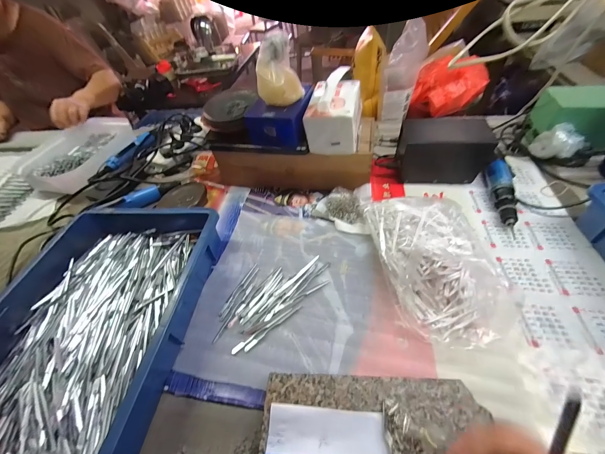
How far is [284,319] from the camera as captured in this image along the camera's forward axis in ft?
1.28

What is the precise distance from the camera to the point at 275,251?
19.02 inches

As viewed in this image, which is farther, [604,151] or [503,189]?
[604,151]

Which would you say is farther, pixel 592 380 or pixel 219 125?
pixel 219 125

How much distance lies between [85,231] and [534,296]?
0.78 meters

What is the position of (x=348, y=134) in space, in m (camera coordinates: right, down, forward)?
(0.081, -0.164, 0.455)

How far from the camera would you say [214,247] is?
1.624 feet

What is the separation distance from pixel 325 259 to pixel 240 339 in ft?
0.61

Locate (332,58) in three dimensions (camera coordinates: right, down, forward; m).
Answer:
(0.195, -1.086, 1.657)

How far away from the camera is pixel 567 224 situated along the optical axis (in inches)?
18.06

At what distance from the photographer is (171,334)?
335 mm

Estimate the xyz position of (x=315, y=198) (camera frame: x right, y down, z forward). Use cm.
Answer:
(2.9, -6.3, 56.6)

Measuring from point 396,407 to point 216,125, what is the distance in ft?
1.77

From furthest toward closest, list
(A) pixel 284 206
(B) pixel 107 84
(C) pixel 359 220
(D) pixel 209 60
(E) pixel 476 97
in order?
1. (D) pixel 209 60
2. (B) pixel 107 84
3. (E) pixel 476 97
4. (A) pixel 284 206
5. (C) pixel 359 220

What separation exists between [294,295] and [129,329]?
0.811ft

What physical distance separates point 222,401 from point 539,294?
0.47 meters

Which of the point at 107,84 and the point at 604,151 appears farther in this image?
the point at 107,84

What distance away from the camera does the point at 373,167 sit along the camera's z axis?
609 mm

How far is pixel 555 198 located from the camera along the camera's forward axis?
502 mm

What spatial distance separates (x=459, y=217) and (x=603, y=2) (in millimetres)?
1086

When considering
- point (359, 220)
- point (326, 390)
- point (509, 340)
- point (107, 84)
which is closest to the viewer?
point (326, 390)

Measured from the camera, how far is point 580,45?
88.8 centimetres

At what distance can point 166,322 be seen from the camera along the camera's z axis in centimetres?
33.1
